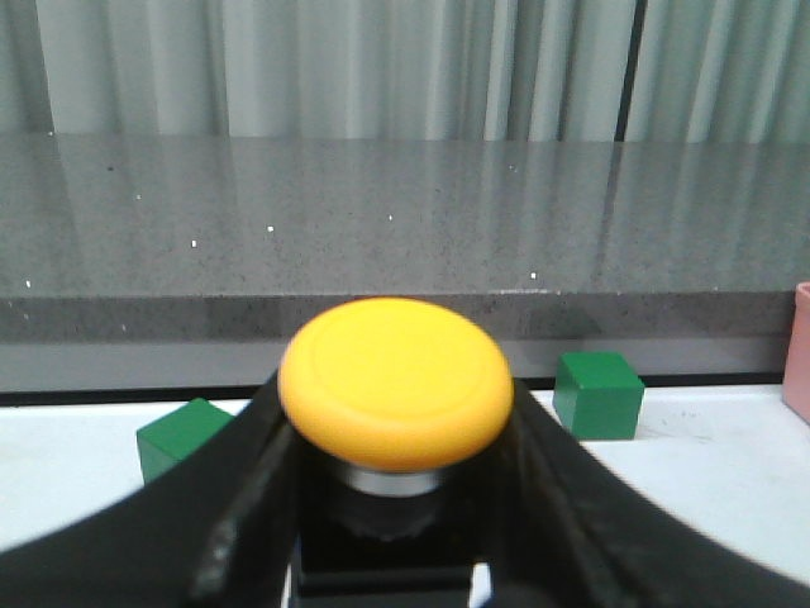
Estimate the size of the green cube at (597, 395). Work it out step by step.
Physical size: about 6.7 cm
Edge pixels: (553, 395), (642, 395)
Size in pixels = 642 - 553 = 89 px
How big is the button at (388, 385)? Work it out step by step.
Physical size: about 3.9 cm
Edge pixels: (279, 385), (511, 385)
Size in pixels = 511 - 279 = 232 px
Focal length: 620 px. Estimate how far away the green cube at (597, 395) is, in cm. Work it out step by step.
Distance = focal length * physical size / size in pixels = 620 * 6.7 / 89 = 46.7 cm
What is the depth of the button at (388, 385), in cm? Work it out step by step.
Distance = focal length * physical size / size in pixels = 620 * 3.9 / 232 = 10.4 cm
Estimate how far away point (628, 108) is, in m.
1.09
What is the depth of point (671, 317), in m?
0.50
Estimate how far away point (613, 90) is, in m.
1.07
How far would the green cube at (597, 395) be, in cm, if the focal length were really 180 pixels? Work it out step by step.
Distance = focal length * physical size / size in pixels = 180 * 6.7 / 89 = 13.6 cm
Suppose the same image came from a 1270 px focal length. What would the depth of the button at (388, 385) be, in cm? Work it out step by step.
Distance = focal length * physical size / size in pixels = 1270 * 3.9 / 232 = 21.3 cm
